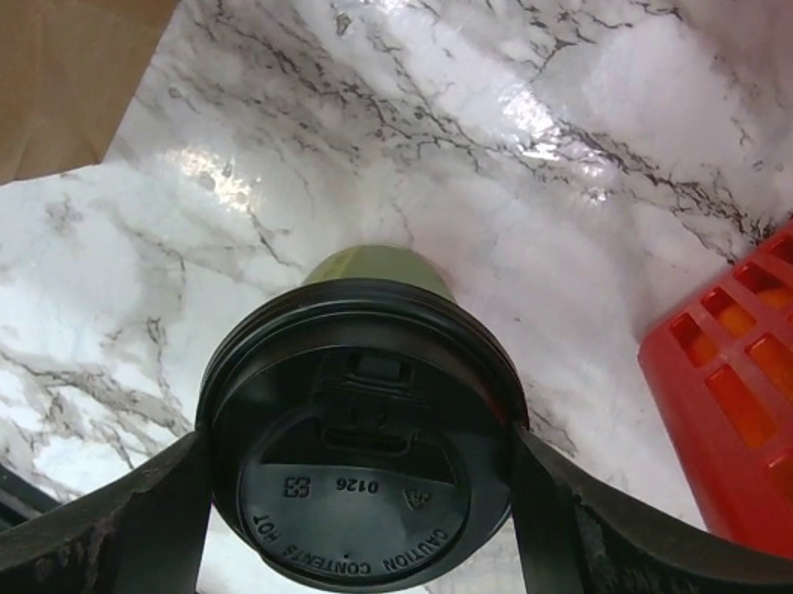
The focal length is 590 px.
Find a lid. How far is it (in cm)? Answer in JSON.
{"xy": [361, 403], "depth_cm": 13.4}
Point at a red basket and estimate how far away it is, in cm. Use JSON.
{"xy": [756, 365], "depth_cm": 17.3}
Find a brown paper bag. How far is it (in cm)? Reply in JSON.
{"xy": [18, 86], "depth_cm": 16.8}
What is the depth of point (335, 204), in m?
0.241
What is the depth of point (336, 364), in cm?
13.1
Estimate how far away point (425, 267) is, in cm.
24.2
